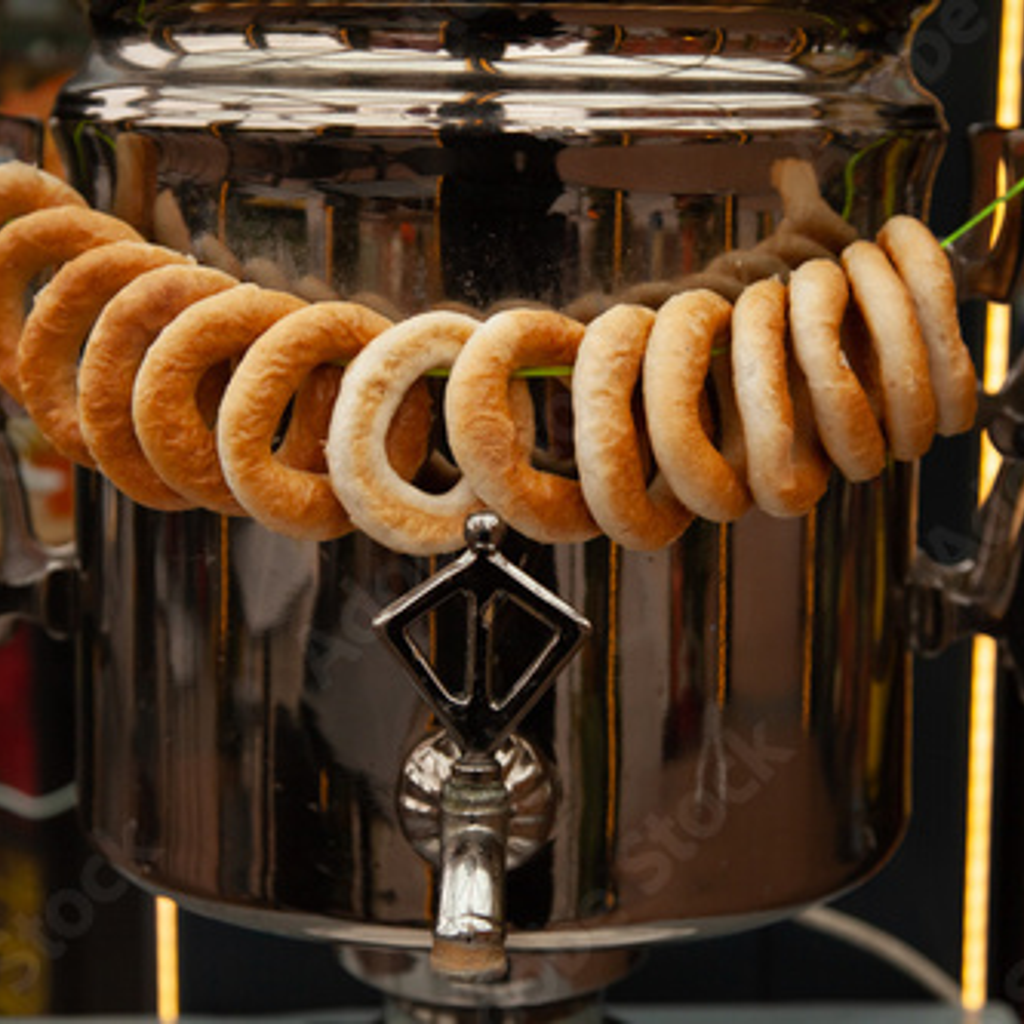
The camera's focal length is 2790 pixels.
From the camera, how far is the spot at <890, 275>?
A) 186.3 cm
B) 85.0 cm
B
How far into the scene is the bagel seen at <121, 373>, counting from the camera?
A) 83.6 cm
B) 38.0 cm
A
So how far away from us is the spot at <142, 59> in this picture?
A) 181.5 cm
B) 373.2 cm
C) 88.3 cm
C
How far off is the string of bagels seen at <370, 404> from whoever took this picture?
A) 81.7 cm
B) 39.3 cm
A
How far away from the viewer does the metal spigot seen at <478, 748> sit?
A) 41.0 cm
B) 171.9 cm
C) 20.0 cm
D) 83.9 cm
D
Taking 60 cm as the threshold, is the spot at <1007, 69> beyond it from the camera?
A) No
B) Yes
B
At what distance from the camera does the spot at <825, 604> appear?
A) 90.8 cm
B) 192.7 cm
A
